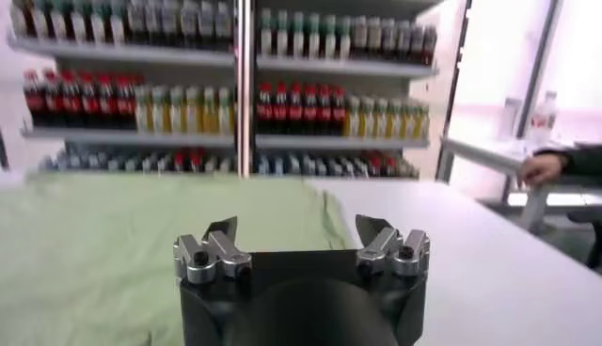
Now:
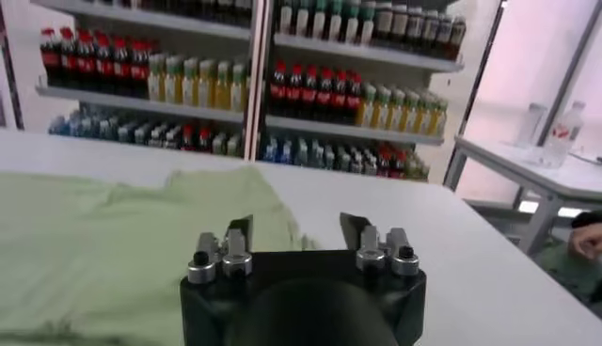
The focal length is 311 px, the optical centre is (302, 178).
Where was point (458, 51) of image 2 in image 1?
[432, 57]
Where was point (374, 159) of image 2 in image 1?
[365, 167]
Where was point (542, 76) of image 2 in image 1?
[512, 73]
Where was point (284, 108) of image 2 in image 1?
[272, 127]
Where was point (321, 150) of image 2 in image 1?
[313, 165]
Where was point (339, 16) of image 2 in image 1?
[316, 33]
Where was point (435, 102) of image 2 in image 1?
[416, 107]
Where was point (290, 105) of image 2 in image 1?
[278, 124]
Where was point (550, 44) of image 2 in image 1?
[515, 43]
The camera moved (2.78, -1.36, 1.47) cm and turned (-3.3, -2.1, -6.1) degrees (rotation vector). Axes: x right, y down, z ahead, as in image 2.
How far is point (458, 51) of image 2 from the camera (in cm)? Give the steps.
In image 1: (432, 57)
Lens distortion: small
Corrected for the turn = (432, 57) rotated by (3.3, 2.1, 6.1) degrees = (463, 49)
Parallax in x = 463 − 458 = 5 px, too small to triangulate
Depth by eye ≈ 146.3 cm
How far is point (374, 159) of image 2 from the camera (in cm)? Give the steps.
In image 1: (365, 167)
Lens distortion: small
Corrected for the turn = (365, 167) rotated by (3.3, 2.1, 6.1) degrees = (379, 156)
Parallax in x = 379 − 374 = 5 px, too small to triangulate
Depth by eye ≈ 158.6 cm
